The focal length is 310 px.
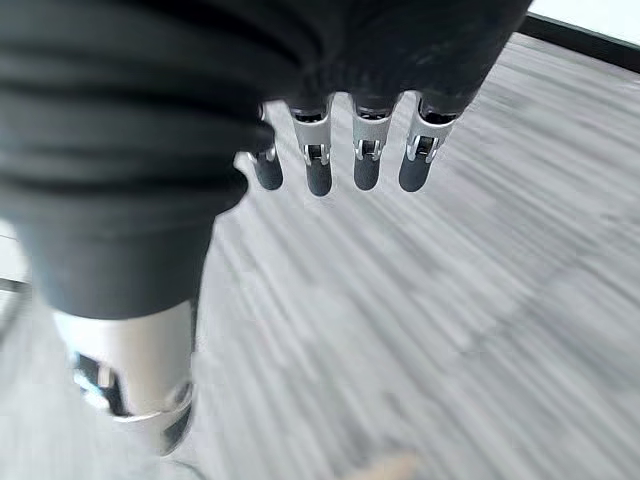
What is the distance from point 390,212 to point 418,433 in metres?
0.47

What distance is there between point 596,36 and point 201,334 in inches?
48.17

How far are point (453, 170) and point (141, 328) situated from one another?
2.476 feet

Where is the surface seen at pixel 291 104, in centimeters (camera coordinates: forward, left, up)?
(9.1, 0.4, 4.4)

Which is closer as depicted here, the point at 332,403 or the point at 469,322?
the point at 469,322

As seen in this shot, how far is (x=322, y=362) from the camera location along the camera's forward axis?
760 mm

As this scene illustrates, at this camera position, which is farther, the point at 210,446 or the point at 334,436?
the point at 210,446

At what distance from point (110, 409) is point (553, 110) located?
0.83 metres

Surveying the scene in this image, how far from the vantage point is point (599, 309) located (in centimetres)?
49.2

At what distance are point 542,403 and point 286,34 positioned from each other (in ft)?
2.15

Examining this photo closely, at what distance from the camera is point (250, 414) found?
847 mm

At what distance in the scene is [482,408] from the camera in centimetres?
55.0

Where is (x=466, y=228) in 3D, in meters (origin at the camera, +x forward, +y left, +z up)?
(0.648, -0.332, 0.058)

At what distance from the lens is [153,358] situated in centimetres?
7.7

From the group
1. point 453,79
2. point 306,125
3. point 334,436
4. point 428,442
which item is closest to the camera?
point 453,79

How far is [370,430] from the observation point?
0.65m

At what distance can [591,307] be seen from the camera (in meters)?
0.50

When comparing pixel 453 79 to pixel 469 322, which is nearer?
pixel 453 79

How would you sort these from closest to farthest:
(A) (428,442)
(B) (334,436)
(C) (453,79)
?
(C) (453,79) < (A) (428,442) < (B) (334,436)

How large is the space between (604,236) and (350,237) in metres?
0.47

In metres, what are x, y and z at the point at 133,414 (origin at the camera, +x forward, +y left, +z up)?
(0.088, 0.048, -0.044)

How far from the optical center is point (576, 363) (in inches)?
19.35

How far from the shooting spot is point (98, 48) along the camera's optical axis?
0.03m
